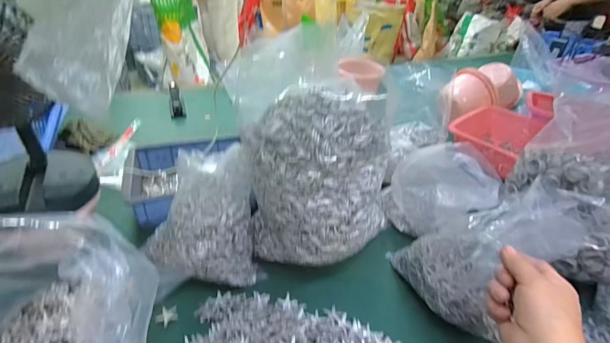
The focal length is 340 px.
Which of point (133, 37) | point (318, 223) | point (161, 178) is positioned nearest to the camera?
point (318, 223)

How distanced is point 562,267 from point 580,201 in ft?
0.43

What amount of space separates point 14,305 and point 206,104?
65.9 cm

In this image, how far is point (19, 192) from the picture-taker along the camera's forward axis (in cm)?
49.9

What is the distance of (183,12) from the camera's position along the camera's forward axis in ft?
5.32

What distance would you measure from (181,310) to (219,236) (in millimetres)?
119

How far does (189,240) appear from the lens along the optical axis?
455mm

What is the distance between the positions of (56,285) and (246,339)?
269 mm

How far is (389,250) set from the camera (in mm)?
582

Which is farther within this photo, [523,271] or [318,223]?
[318,223]

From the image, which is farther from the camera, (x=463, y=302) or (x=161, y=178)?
(x=161, y=178)

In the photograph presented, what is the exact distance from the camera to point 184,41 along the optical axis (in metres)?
1.68

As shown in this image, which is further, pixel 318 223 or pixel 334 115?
pixel 318 223

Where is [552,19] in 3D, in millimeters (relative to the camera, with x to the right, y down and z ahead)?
(1229, -755, 1708)

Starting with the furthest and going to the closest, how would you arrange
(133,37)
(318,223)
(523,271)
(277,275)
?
(133,37), (277,275), (318,223), (523,271)

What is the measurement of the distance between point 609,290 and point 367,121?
0.41 m

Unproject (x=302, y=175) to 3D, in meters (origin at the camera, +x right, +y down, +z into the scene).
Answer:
(-0.004, 0.005, 0.429)

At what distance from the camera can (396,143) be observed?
801mm

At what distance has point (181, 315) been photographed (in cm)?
47.1

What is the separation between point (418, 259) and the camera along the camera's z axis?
0.49m

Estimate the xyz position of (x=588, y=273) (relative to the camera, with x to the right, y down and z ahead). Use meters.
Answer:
(0.412, 0.149, 0.500)

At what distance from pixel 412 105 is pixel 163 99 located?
68.4 centimetres

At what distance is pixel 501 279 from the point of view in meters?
0.35
